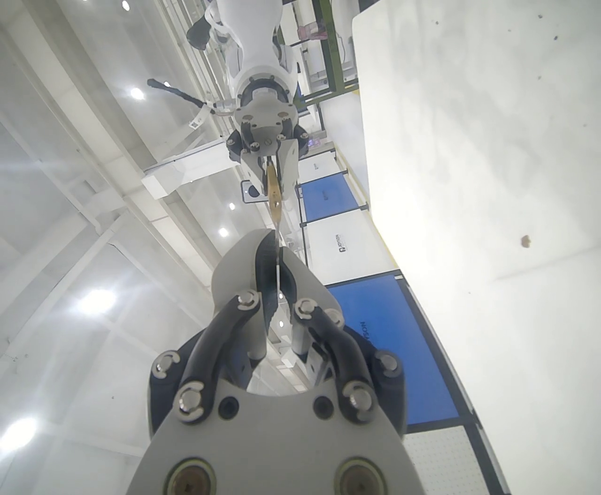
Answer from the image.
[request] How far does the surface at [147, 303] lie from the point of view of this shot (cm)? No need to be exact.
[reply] 339
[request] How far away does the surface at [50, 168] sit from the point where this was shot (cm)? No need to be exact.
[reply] 267
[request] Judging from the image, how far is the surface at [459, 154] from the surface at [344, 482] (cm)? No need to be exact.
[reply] 35
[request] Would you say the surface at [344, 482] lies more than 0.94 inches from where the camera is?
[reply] Yes.
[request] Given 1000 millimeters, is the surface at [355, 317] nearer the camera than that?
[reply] No.
